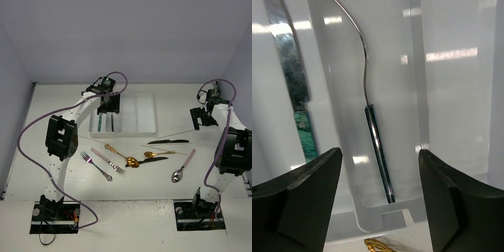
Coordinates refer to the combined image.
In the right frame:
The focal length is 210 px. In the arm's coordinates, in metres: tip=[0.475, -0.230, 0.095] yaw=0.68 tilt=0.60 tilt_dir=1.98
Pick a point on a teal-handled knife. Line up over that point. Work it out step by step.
Teal-handled knife: at (299, 113)
Where the gripper would land: (372, 130)
Error right in the picture ≈ -0.066 m
Error up in the picture ≈ 0.019 m
Picture right, in the arm's axes = (cos(yaw), sin(yaw)) = (cos(0.68), sin(0.68)) = (0.778, 0.629)
Picture up, in the arm's axes = (-sin(yaw), cos(yaw)) = (-0.629, 0.778)
Move = error right × picture right + error up × picture up = -0.066 × (0.778, 0.629) + 0.019 × (-0.629, 0.778) = (-0.063, -0.027) m
Goal = tip + move = (0.475, -0.230) + (-0.063, -0.027) = (0.412, -0.257) m
Distance to move = √((-0.063)² + (-0.027)²) = 0.069 m
Lined up before the move (within 0.02 m)? 0.069 ≥ 0.02, so no
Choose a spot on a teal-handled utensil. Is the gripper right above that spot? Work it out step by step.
Teal-handled utensil: at (378, 152)
Where the gripper would land: (372, 130)
Error right in the picture ≈ 0.005 m
Error up in the picture ≈ -0.024 m
Picture right, in the arm's axes = (cos(yaw), sin(yaw)) = (cos(0.68), sin(0.68)) = (0.778, 0.629)
Picture up, in the arm's axes = (-sin(yaw), cos(yaw)) = (-0.629, 0.778)
Move = error right × picture right + error up × picture up = 0.005 × (0.778, 0.629) + (-0.024) × (-0.629, 0.778) = (0.019, -0.016) m
Goal = tip + move = (0.475, -0.230) + (0.019, -0.016) = (0.494, -0.246) m
Distance to move = √(0.019² + (-0.016)²) = 0.025 m
Lined up (within 0.02 m)? 0.025 ≥ 0.02, so no
